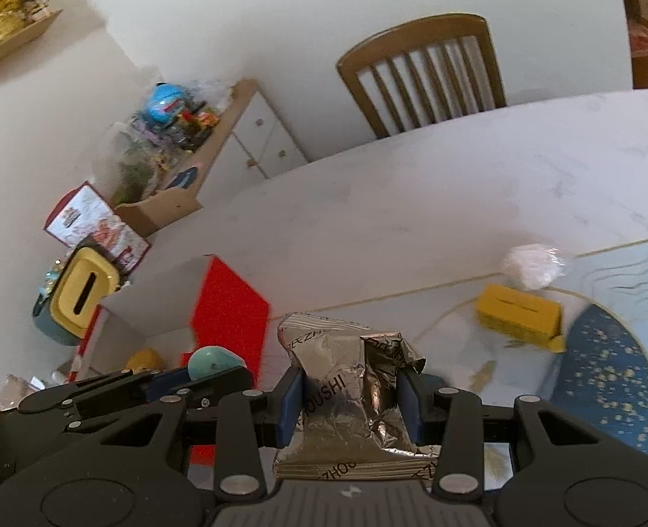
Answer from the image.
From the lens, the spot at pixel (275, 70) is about 43 in away.
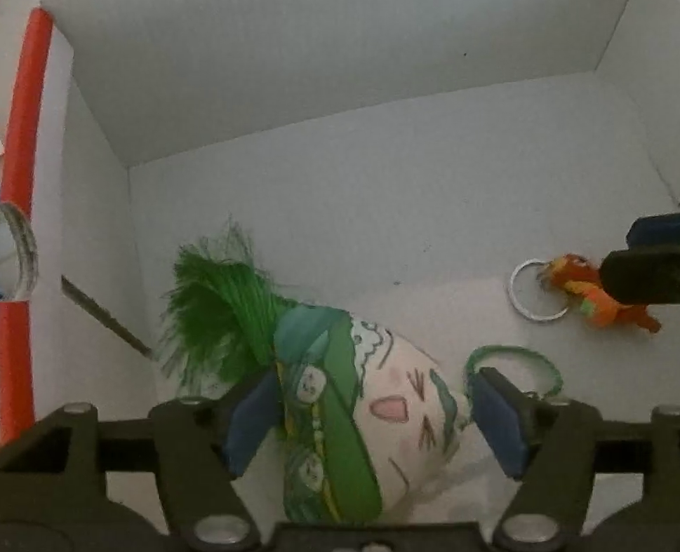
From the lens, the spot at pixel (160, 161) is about 9 in away.
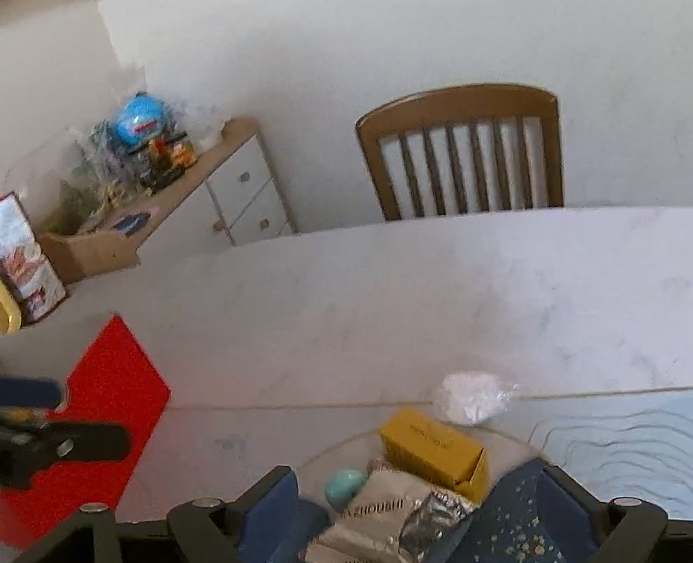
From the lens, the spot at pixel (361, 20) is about 42 in away.
